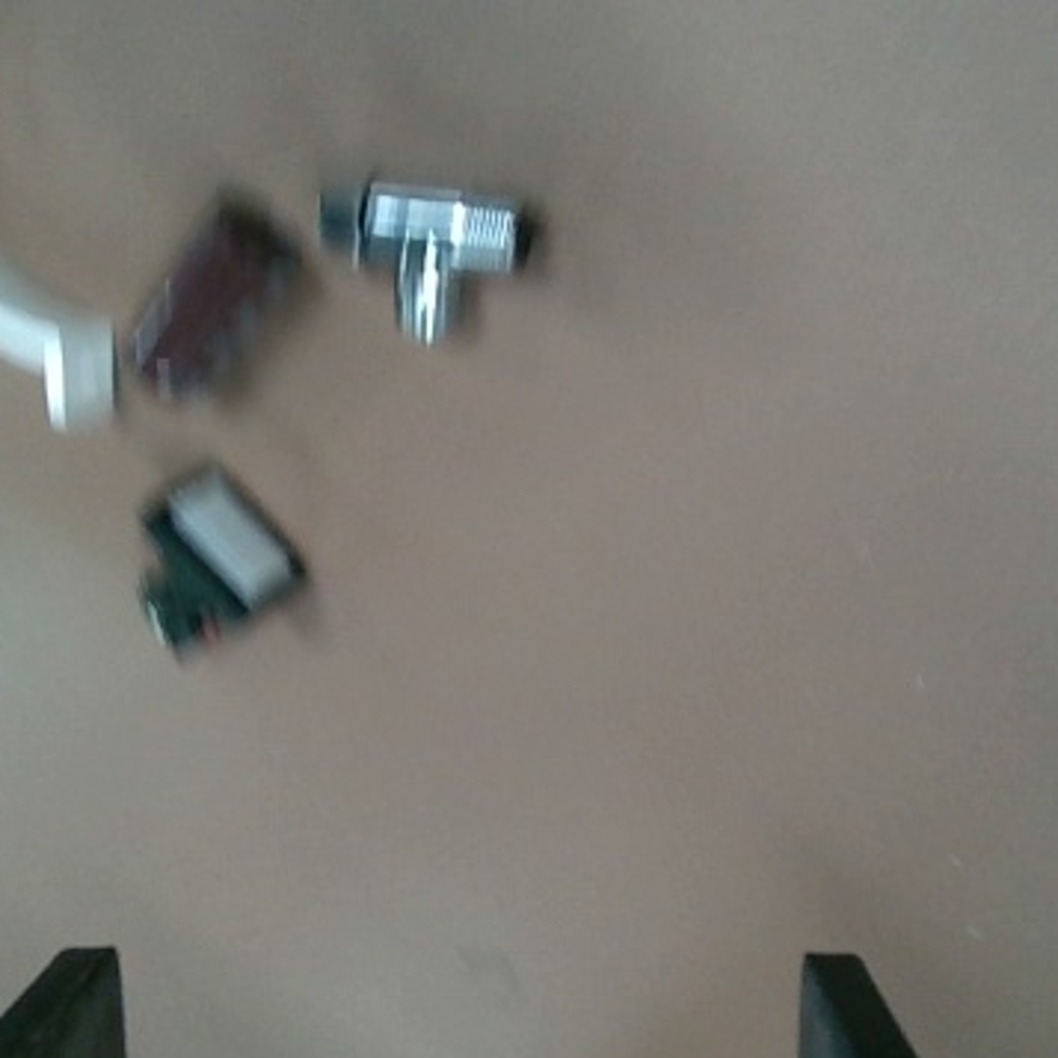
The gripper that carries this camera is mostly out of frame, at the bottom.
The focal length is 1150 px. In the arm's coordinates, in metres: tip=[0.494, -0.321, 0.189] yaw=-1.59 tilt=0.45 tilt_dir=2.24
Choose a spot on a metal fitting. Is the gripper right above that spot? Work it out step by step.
Metal fitting: at (437, 235)
Going straight down, the gripper lands at: (731, 567)
Error right in the picture ≈ -0.079 m
Error up in the picture ≈ 0.094 m
Picture right, in the arm's axes = (cos(yaw), sin(yaw)) = (cos(-1.59), sin(-1.59)) = (-0.019, -1.000)
Picture up, in the arm's axes = (-sin(yaw), cos(yaw)) = (1.000, -0.019)
Move = error right · picture right + error up · picture up = -0.079 · (-0.019, -1.000) + 0.094 · (1.000, -0.019) = (0.096, 0.077) m
Target = tip + move = (0.494, -0.321) + (0.096, 0.077) = (0.590, -0.244) m
Distance to move = √(0.096² + 0.077²) = 0.123 m
Lined up (within 0.02 m)? 0.123 ≥ 0.02, so no
